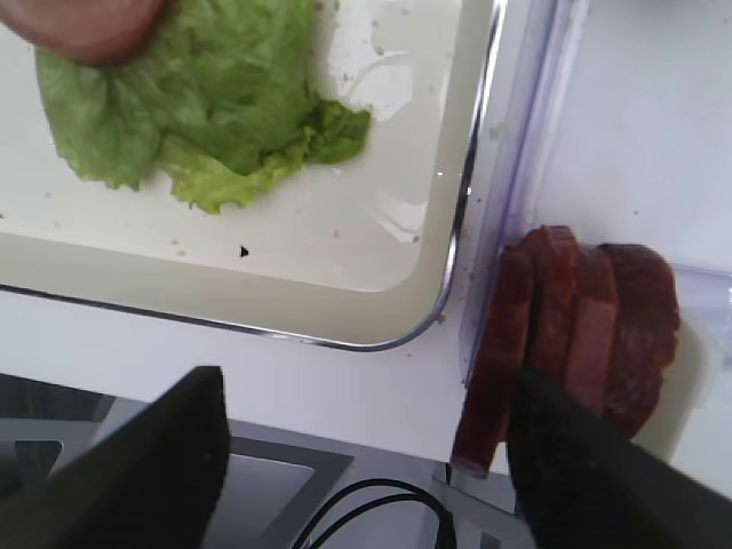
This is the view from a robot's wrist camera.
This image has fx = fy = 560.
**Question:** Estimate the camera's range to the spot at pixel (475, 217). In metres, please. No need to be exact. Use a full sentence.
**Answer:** Looking through the camera, the spot at pixel (475, 217) is about 0.19m away.

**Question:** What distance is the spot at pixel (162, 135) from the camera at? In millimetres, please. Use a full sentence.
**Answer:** Along the camera's viewing axis, the spot at pixel (162, 135) is 175mm out.

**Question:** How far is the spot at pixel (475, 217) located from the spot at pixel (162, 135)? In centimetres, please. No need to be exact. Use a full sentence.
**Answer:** Between the spot at pixel (475, 217) and the spot at pixel (162, 135), the distance is 10cm.

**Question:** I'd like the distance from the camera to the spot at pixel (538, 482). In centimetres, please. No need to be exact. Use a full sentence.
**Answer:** The spot at pixel (538, 482) is at a depth of 10cm.

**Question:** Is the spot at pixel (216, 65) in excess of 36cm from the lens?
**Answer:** no

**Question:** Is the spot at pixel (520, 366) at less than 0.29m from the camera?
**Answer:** yes

